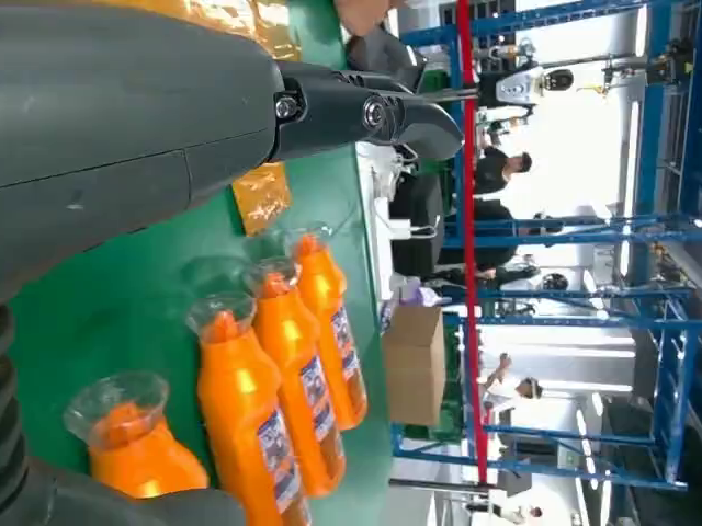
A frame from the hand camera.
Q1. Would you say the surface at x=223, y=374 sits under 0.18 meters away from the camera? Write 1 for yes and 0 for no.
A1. 0

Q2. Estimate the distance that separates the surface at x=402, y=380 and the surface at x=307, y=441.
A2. 0.600 meters

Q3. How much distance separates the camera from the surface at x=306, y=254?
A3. About 0.627 meters from the camera.

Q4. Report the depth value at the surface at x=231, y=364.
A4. Roughly 0.440 meters.

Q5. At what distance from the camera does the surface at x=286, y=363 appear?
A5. The camera is 0.532 meters from the surface at x=286, y=363.

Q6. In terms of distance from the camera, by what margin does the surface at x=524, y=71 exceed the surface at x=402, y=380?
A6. 2.955 meters farther.

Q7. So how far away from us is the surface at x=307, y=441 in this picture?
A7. Maybe 0.566 meters.

